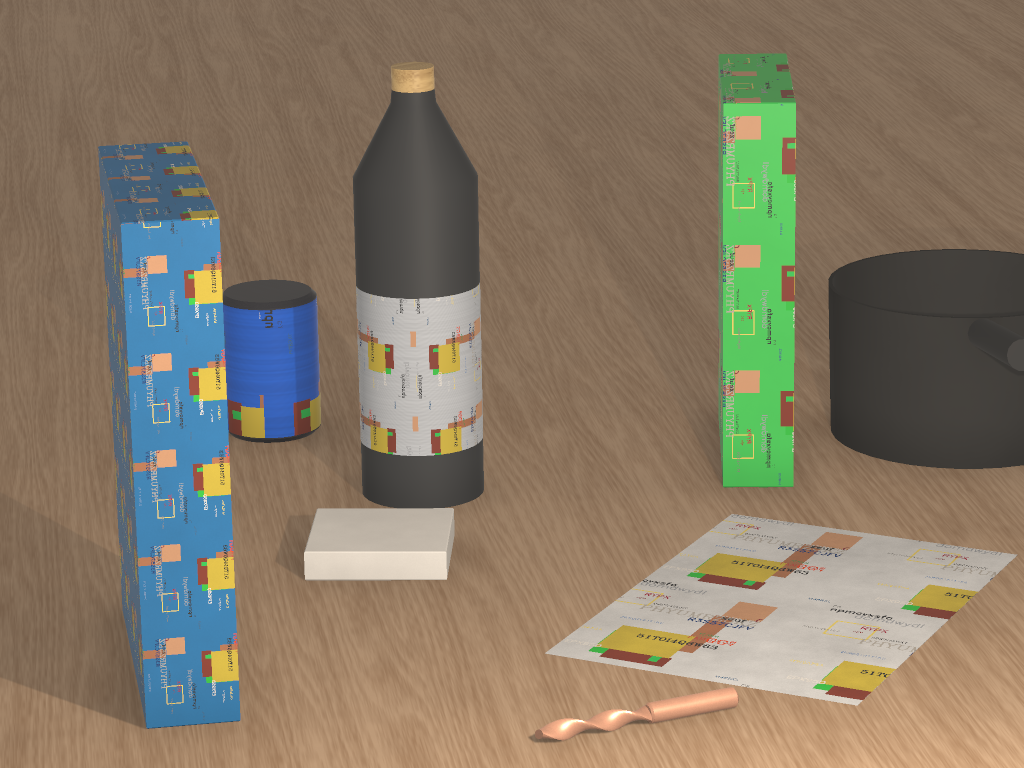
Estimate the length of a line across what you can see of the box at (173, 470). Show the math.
Actual span ≈ 36.6 cm
Opposite edges: (156, 143), (187, 725)
Span in the image = √((187 - 156)² + (725 - 143)²) = 583 px
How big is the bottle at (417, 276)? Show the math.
Actual span ≈ 31.5 cm
Opposite edges: (411, 62), (424, 507)
Span in the image = √((424 - 411)² + (507 - 62)²) = 445 px
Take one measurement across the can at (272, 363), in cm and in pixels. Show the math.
Actual span ≈ 12.5 cm
Opposite edges: (269, 280), (275, 442)
Span in the image = √((275 - 269)² + (442 - 280)²) = 162 px
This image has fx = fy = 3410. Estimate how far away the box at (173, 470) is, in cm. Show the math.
Distance from the camera = focal length × actual span / span in the image = 3410 × 36.6 / 583 = 214.1 cm
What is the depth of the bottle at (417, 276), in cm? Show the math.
Distance from the camera = focal length × actual span / span in the image = 3410 × 31.5 / 445 = 241.4 cm
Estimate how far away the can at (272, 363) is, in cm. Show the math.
Distance from the camera = focal length × actual span / span in the image = 3410 × 12.5 / 162 = 263.1 cm
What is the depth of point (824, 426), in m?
2.59
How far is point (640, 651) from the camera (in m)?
2.14
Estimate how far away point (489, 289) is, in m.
2.99
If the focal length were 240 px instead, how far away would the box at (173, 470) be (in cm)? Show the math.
Distance from the camera = focal length × actual span / span in the image = 240 × 36.6 / 583 = 15.1 cm
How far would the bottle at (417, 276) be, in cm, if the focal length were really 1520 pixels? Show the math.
Distance from the camera = focal length × actual span / span in the image = 1520 × 31.5 / 445 = 107.6 cm
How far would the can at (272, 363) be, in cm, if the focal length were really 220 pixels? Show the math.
Distance from the camera = focal length × actual span / span in the image = 220 × 12.5 / 162 = 17.0 cm
